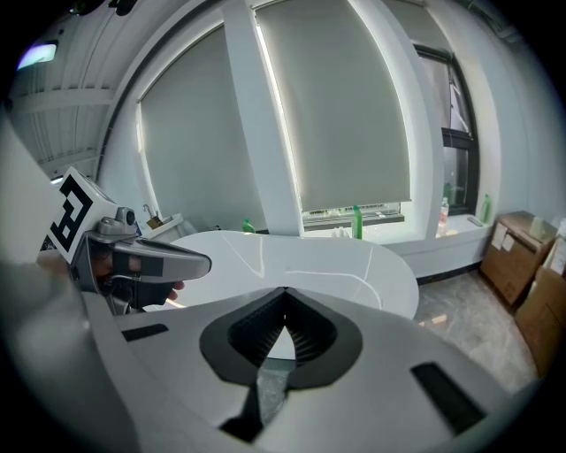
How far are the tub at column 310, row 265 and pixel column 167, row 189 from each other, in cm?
160.8 cm
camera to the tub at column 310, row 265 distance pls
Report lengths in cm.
77.0 cm
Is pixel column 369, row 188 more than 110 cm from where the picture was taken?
no
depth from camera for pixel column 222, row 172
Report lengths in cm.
94.1 cm
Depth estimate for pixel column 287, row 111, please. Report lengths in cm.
68.9 cm
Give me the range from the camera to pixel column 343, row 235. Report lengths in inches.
29.6 in
